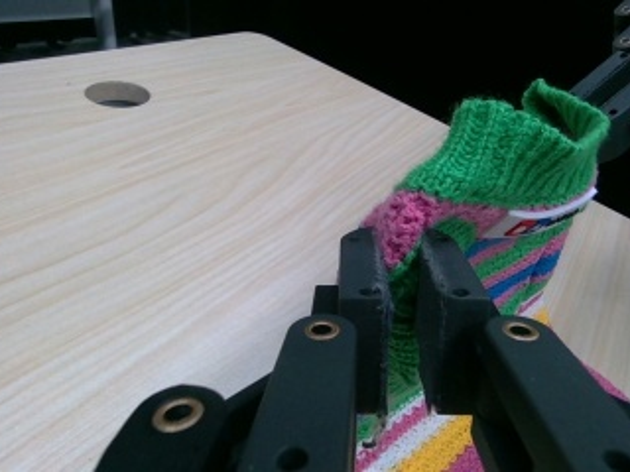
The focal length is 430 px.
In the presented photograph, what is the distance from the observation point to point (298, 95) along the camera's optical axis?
1.454 ft

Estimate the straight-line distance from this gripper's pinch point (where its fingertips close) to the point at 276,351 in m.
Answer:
0.124

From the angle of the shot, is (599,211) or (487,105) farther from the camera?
(599,211)

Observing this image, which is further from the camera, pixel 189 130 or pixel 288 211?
pixel 189 130

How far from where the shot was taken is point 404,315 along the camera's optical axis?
0.099 meters

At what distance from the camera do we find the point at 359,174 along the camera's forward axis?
0.353m

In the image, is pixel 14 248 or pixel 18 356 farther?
pixel 14 248

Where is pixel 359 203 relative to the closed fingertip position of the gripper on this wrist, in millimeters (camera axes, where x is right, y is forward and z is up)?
(13, 210, 32)

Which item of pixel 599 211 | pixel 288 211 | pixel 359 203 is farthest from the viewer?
pixel 599 211

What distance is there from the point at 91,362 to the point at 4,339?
3.9cm

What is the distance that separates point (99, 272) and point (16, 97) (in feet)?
0.664

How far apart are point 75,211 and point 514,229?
249 mm

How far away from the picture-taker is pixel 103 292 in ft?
0.748

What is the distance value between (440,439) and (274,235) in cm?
15.5

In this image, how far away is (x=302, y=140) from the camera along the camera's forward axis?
37.5 centimetres

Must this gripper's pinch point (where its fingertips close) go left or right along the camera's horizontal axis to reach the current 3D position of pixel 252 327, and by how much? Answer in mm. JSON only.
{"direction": "left", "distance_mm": 52}

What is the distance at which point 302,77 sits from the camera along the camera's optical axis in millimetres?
480

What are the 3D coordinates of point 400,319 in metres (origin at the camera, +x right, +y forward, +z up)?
(0.021, 0.100, -0.020)

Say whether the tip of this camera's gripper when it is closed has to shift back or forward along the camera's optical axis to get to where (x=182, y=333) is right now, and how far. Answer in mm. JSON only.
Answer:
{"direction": "forward", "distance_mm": 105}

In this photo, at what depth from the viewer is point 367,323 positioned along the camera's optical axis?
7.7 centimetres

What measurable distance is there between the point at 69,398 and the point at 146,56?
0.366m

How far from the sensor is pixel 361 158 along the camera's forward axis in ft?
1.225

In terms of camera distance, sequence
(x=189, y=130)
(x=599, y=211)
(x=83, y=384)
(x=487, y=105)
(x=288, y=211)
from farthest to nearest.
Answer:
(x=599, y=211)
(x=189, y=130)
(x=288, y=211)
(x=83, y=384)
(x=487, y=105)

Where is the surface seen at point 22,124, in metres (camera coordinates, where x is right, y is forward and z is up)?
(-0.206, 0.323, 0.079)

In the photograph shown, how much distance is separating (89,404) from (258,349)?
0.074 metres

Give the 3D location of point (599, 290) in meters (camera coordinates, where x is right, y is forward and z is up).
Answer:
(0.211, 0.296, -0.040)

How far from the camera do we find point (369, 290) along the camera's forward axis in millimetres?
80
